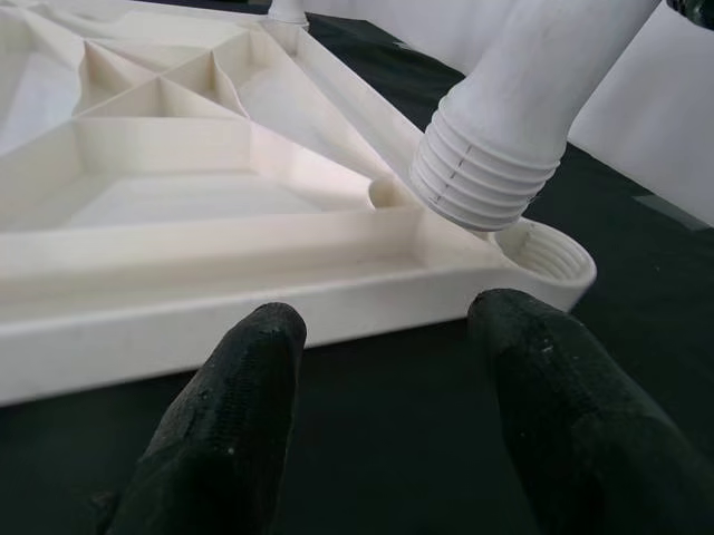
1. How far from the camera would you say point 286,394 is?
77 millimetres
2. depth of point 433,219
224 millimetres
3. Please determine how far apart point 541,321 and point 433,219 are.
152 millimetres
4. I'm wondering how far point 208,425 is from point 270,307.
36 millimetres
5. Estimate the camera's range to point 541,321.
76 millimetres
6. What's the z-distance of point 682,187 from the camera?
425 millimetres
